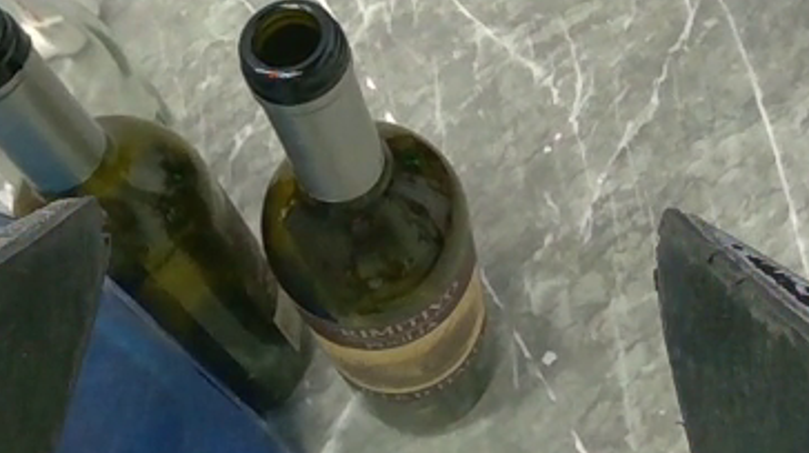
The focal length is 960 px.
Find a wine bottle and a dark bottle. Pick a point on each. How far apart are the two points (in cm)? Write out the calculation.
Wine bottle: pixel (370, 252), depth ≈ 32.3 cm
Dark bottle: pixel (187, 265), depth ≈ 36.3 cm
Offset across the image ≈ 7.2 cm
Depth offset = 36.3 − 32.3 = 4.0 cm
Distance = √(offset across the image² + depth offset²) = √(7.2² + 4.0²) = 8.2 cm
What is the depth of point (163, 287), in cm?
35.8
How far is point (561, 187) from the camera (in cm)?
54.0
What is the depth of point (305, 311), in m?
0.340
